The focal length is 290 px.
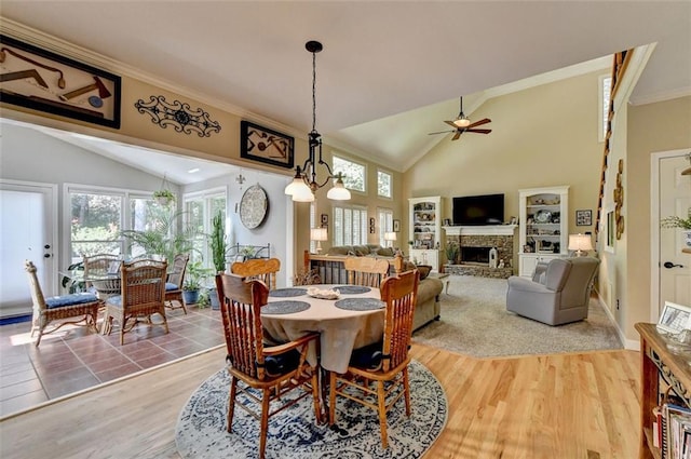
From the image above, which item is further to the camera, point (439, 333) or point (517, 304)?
point (517, 304)

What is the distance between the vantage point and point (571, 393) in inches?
96.5

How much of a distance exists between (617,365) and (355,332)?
9.55 feet

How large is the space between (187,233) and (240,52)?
543 cm

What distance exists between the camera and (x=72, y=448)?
1844 millimetres

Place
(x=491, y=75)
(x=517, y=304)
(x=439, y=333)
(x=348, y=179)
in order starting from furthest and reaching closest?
(x=348, y=179), (x=517, y=304), (x=439, y=333), (x=491, y=75)

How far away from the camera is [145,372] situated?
2.84 metres

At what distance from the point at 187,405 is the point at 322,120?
3.52 m

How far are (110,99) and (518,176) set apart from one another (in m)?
9.01

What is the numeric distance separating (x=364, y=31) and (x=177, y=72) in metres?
1.82

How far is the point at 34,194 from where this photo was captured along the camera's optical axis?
500cm

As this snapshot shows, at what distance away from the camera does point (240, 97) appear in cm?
333

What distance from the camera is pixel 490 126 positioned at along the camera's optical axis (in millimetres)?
8766

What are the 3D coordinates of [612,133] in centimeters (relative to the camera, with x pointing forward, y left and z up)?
(450, -407, 146)

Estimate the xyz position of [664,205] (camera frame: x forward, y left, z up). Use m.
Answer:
(3.19, -3.45, 0.26)

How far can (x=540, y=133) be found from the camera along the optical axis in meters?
7.97

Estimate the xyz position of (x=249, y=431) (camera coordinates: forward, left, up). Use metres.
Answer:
(2.00, 0.65, -1.37)

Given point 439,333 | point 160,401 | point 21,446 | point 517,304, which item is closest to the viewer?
point 21,446

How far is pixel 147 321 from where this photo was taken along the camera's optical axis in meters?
4.10

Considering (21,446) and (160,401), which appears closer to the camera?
(21,446)

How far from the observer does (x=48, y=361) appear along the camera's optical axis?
3.08 m

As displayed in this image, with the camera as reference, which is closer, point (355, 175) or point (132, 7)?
point (132, 7)

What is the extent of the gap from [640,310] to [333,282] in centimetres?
366
